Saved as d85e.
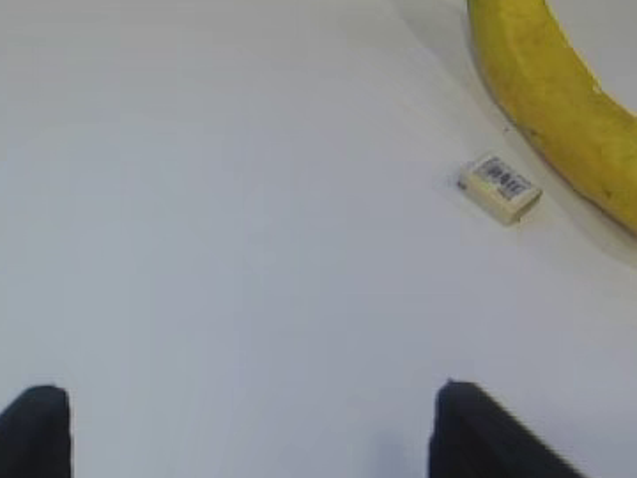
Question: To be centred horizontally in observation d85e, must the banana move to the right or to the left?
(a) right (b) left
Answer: (b) left

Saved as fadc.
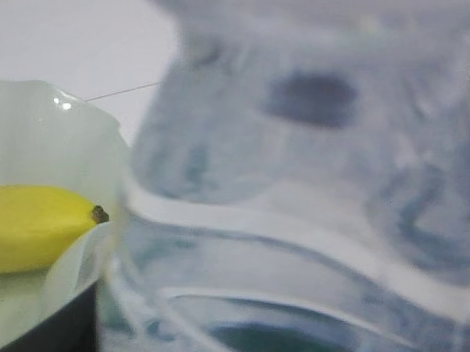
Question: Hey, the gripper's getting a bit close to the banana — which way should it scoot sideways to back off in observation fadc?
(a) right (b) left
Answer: (a) right

